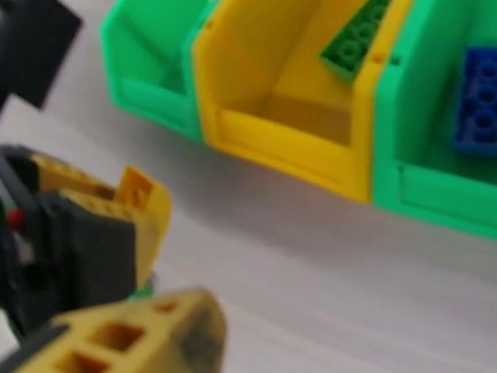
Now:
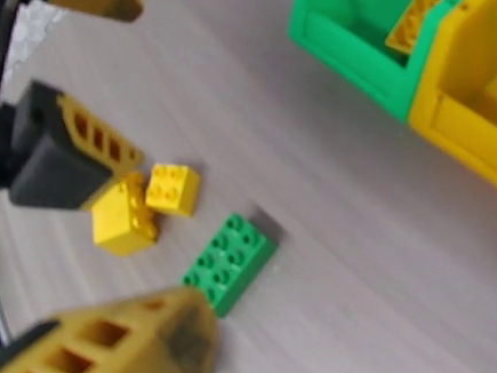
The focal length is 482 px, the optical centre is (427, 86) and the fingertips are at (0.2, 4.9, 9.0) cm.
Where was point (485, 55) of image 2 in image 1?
[256, 60]
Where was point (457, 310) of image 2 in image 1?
[299, 296]
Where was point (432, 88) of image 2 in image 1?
[209, 106]
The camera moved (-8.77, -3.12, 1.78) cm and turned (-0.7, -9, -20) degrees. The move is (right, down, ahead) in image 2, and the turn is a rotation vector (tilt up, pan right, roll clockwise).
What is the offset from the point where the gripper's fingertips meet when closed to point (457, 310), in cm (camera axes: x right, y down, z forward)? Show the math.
In image 1: (299, 296)
Lens distortion: too large to triangulate
Estimated depth ≈ 24.7 cm
Right of the camera ≈ 1.7 cm
Down from the camera ≈ 12.5 cm
Offset = (right, down, depth) - fingertips = (1.7, 12.5, 24.7) - (0.2, 4.9, 9.0) = (1.5, 7.6, 15.7) cm
If I closed now, would that point be between the fingertips? no
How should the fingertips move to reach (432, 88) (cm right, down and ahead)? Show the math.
In image 1: (209, 106)
Lens distortion: too large to triangulate
Estimated depth ≈ 26.6 cm
Right of the camera = (x - centre x) · depth / focal length = (432 - 427) · 26.6 / 482 = 0.3 cm
Down from the camera = (y - centre y) · depth / focal length = (88 - 86) · 26.6 / 482 = 0.1 cm
Offset = (right, down, depth) - fingertips = (0.3, 0.1, 26.6) - (0.2, 4.9, 9.0) = (0.1, -4.8, 17.6) cm
If I closed now, would that point be between the fingertips? no
